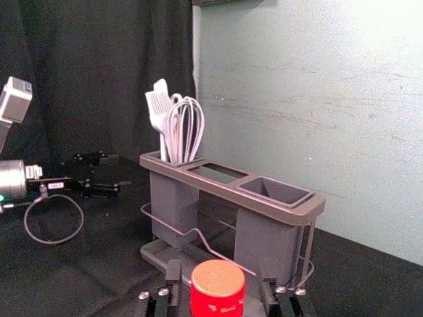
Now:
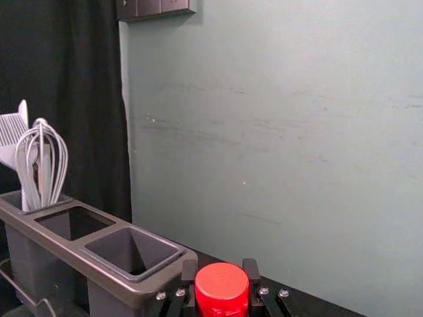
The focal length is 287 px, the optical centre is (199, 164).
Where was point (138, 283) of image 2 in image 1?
[293, 208]
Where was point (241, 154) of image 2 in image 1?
[310, 131]
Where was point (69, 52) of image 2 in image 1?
[149, 37]
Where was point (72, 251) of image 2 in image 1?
[232, 190]
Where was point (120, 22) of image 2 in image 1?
[194, 6]
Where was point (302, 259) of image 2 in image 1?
[365, 231]
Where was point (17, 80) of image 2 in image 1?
[107, 63]
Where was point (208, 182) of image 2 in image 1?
[274, 157]
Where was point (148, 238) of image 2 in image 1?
[280, 184]
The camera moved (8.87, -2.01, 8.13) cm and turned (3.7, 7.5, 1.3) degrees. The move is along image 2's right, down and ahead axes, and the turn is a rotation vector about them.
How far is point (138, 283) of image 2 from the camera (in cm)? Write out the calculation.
Match in image 1: (293, 208)
Lens distortion: small
With the camera's turn undone = (293, 208) rotated by (-3.7, -7.5, -1.3) degrees = (255, 224)
Disparity in x = 255 - 138 = 117 px
Pixels from centre = 255 - 199 = 56 px
Depth = (focal length * move right - pixels from centre * move ahead) / disparity = (287 * 8.87 - 56 * 8.13) / 117 = (2545.69 - 455.28) / 117 = 2090.41 / 117 = 17.9 cm
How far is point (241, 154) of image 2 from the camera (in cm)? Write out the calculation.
Match in image 1: (310, 131)
Lens distortion: small
With the camera's turn undone = (310, 131) rotated by (-3.7, -7.5, -1.3) degrees = (268, 149)
Disparity in x = 268 - 241 = 27 px
Pixels from centre = 268 - 199 = 69 px
Depth = (focal length * move right - pixels from centre * move ahead) / disparity = (287 * 8.87 - 69 * 8.13) / 27 = (2545.69 - 560.97) / 27 = 1984.72 / 27 = 73.5 cm
